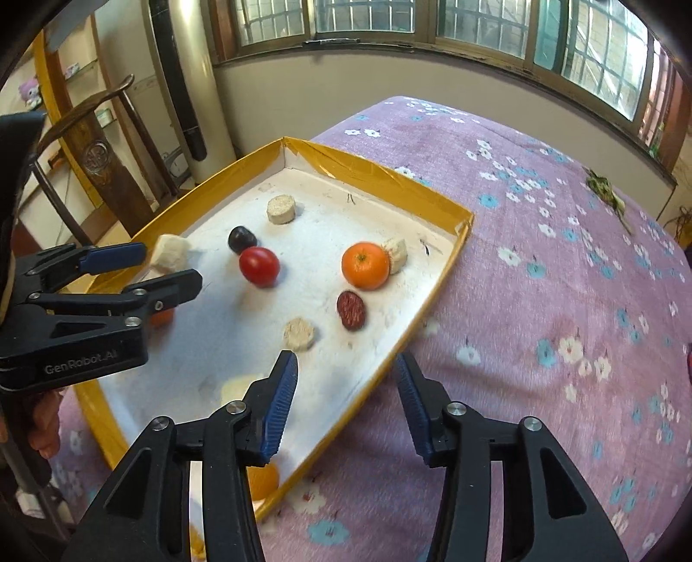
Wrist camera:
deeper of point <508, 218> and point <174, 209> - point <508, 218>
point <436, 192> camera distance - 209 millimetres
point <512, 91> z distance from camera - 692 millimetres
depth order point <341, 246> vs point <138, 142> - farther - point <138, 142>
